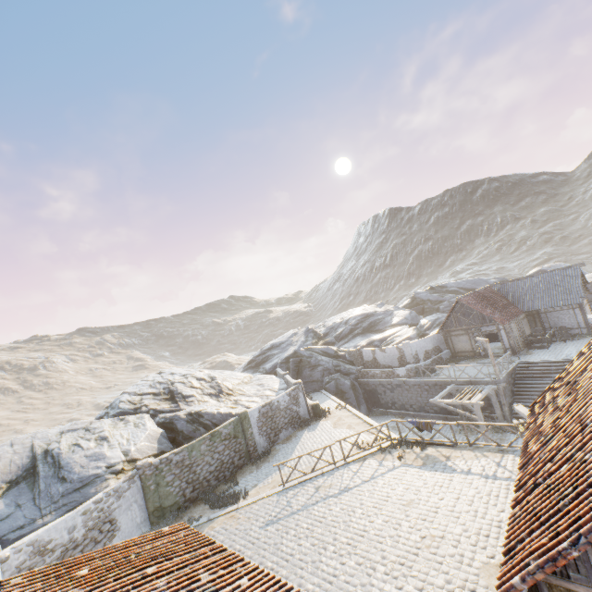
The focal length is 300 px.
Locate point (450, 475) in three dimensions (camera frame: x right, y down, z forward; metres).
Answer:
(6.57, 7.68, 12.63)

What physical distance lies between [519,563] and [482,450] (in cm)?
1057

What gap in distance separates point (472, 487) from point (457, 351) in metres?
20.2

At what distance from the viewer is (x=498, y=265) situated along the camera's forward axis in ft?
254

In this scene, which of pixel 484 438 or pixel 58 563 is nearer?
pixel 58 563

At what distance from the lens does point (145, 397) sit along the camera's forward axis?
25.5 meters

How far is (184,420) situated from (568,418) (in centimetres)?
2036

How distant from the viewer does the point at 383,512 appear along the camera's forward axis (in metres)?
11.6

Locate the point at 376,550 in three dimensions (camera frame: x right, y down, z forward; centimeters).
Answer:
(272, 856, 994)

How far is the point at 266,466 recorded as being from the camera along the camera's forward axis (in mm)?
18141

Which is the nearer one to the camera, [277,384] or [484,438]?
[484,438]

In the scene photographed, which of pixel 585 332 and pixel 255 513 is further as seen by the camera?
pixel 585 332

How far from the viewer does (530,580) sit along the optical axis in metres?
4.42

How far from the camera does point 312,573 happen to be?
979 cm

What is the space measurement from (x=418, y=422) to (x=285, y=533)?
8.45m

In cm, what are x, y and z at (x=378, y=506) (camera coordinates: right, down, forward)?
(336, 854, 1201)

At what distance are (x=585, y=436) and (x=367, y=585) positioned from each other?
7554 millimetres

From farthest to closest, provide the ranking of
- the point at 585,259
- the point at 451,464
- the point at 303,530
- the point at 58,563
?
the point at 585,259 > the point at 451,464 > the point at 303,530 > the point at 58,563

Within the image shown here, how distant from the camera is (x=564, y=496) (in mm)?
4918

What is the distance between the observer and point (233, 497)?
15.4 m

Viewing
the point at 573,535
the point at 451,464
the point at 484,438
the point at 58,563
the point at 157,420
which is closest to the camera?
the point at 573,535

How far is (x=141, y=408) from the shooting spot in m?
23.1

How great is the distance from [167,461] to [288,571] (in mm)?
8876
